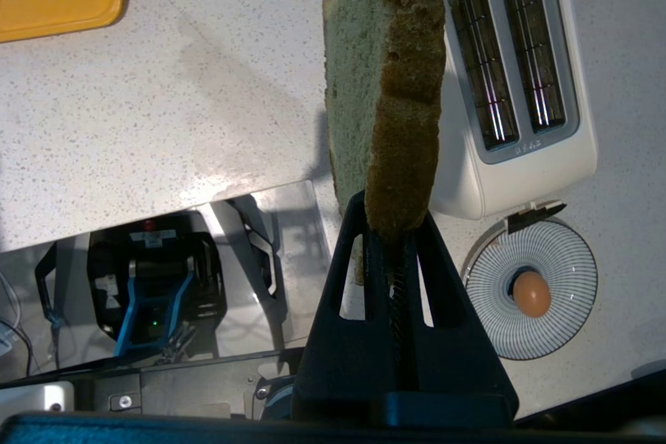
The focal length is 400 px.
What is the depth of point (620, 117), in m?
0.51
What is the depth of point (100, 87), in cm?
39.8
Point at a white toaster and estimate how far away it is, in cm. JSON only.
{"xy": [516, 133], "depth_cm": 30.6}
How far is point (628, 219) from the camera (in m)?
0.53
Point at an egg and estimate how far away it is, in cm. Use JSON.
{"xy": [530, 287], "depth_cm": 49.5}
